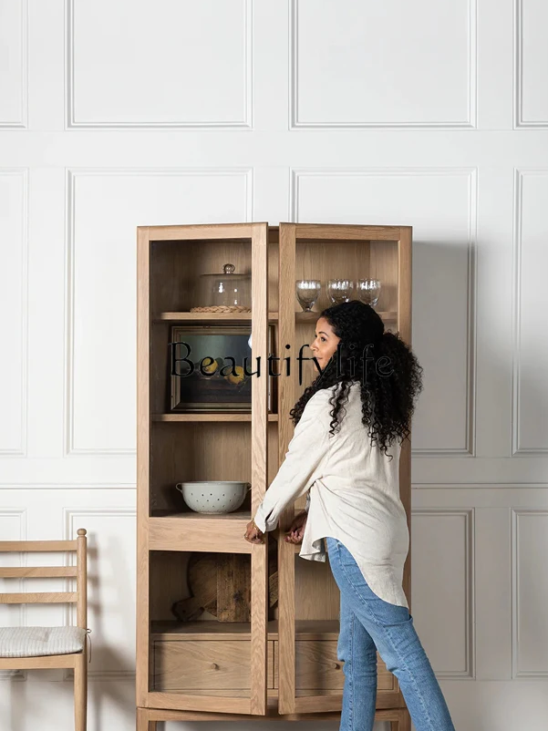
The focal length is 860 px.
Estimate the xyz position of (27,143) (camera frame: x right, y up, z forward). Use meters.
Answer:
(-0.93, 0.84, 3.25)

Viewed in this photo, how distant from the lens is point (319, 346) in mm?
2713

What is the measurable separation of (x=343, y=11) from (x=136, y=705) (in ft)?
8.70

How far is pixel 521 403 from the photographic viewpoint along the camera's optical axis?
3.24m

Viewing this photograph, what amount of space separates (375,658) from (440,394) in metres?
1.03

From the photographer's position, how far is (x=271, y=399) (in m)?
2.89

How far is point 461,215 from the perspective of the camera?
3258mm

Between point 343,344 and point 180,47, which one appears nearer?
point 343,344

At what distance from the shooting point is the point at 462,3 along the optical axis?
10.8 ft

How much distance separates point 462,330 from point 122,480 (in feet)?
4.60

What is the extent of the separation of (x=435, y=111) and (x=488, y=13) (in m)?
0.41

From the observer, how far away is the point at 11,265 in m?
3.24

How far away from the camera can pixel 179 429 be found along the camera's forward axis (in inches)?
117

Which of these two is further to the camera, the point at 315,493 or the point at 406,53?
the point at 406,53

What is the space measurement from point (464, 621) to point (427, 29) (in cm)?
223

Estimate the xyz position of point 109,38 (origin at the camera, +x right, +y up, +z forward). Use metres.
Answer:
(-0.62, 1.23, 3.26)

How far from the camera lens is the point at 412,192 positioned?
10.7 feet

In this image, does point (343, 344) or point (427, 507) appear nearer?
point (343, 344)

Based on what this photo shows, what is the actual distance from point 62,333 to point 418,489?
1463 millimetres

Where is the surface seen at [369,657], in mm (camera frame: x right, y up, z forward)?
(301, -917, 2664)

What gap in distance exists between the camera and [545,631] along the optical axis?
319 cm
